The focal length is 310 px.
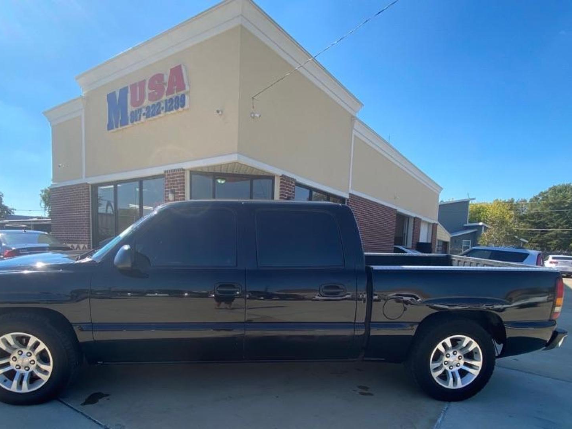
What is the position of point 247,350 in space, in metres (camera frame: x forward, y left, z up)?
(2.89, 0.38, -1.28)

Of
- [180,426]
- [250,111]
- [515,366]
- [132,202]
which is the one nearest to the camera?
[180,426]

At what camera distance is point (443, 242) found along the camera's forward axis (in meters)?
26.9

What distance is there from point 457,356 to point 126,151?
842cm

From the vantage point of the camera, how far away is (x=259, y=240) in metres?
2.96

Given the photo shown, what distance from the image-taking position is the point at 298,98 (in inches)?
322

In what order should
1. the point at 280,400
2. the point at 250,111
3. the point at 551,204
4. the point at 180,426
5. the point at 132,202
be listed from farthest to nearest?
1. the point at 551,204
2. the point at 132,202
3. the point at 250,111
4. the point at 280,400
5. the point at 180,426

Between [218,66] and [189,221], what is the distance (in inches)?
191

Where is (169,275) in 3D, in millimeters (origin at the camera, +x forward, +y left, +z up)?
(2735, 1065, -547)

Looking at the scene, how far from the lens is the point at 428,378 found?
311 centimetres

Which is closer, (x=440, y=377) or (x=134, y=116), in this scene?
(x=440, y=377)

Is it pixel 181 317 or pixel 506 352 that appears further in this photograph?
pixel 506 352

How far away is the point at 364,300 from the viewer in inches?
117

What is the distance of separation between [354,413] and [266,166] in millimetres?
5409

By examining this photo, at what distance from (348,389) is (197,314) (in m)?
1.73

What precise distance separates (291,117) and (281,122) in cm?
47

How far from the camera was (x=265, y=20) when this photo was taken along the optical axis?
261 inches

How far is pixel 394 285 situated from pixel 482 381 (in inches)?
51.4

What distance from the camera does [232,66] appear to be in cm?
636

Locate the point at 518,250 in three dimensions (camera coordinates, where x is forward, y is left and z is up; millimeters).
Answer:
(10220, -7087, -1099)

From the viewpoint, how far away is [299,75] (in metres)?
8.04

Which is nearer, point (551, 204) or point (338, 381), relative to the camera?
point (338, 381)

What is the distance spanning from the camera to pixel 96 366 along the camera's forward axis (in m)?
3.40
